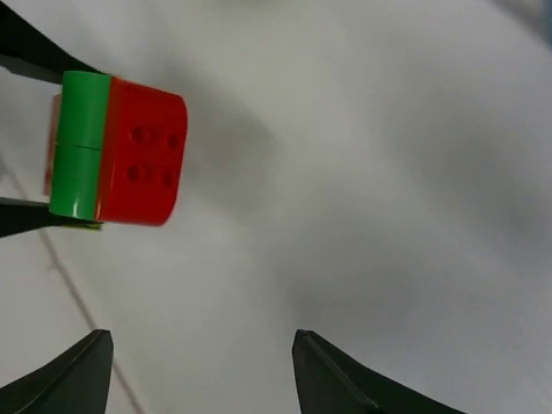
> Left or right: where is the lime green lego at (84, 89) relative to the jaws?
Left, that's it.
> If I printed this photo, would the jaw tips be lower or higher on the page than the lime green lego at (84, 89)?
In the photo, the jaw tips appear lower than the lime green lego at (84, 89).
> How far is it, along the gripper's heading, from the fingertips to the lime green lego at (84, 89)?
11.1 cm in the pointing direction.
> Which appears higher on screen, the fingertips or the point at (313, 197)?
In the picture, the point at (313, 197) appears higher than the fingertips.
